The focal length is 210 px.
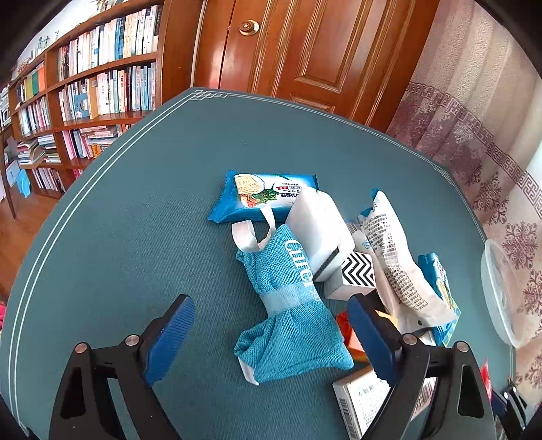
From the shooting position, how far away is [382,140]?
15.75 inches

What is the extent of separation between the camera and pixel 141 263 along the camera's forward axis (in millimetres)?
141

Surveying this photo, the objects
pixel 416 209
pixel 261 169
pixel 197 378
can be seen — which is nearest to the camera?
pixel 197 378

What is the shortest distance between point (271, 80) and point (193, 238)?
2.520 feet

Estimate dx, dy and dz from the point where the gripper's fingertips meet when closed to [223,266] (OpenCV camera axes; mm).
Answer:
(-38, -13, 26)

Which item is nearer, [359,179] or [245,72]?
[359,179]

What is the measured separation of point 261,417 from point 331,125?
0.456 meters

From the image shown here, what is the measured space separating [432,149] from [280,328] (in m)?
0.633

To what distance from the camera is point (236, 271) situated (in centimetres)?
15.6

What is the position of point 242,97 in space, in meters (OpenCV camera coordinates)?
(-0.067, -0.306, 0.377)

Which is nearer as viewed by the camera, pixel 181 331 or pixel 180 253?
pixel 181 331

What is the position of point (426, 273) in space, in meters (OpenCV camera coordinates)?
(0.145, 0.034, 0.156)

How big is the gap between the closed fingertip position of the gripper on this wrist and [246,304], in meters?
0.026

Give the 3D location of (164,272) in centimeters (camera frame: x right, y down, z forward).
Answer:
(-8.2, 2.7, 14.2)

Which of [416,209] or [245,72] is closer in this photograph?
[416,209]

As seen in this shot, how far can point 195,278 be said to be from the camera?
146mm

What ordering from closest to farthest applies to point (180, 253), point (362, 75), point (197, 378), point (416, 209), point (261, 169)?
point (197, 378), point (180, 253), point (261, 169), point (416, 209), point (362, 75)

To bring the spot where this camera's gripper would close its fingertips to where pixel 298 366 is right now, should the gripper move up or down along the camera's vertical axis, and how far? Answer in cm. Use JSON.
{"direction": "down", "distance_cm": 3.3}

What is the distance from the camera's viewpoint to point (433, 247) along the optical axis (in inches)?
8.89

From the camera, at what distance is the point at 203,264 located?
154mm

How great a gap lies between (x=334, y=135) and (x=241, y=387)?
1.276ft

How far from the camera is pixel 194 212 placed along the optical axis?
180mm

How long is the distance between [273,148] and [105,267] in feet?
0.803

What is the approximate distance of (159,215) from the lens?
17.0cm

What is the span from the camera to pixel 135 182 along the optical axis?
0.187 m

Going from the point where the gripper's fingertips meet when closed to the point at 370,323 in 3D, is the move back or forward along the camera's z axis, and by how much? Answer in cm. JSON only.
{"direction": "back", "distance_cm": 4.8}

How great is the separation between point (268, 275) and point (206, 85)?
891 mm
